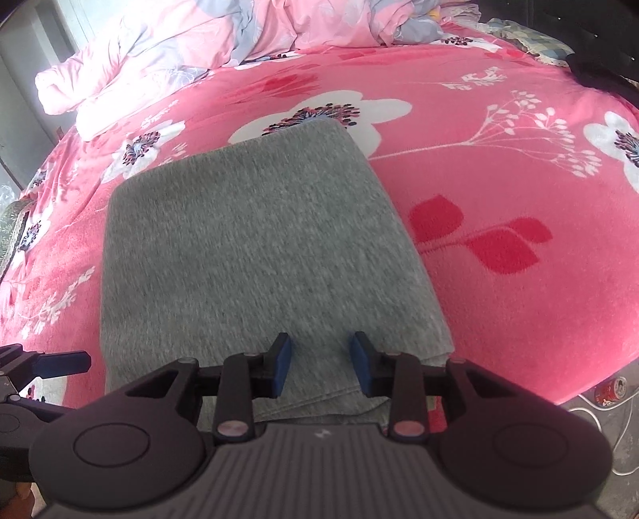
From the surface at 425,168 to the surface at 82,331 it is 396 millimetres.
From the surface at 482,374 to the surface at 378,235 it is 117 millimetres.
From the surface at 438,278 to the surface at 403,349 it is 70 millimetres.
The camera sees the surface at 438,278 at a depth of 199 millimetres.
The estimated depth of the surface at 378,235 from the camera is 180 millimetres.
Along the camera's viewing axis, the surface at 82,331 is 244 millimetres out.
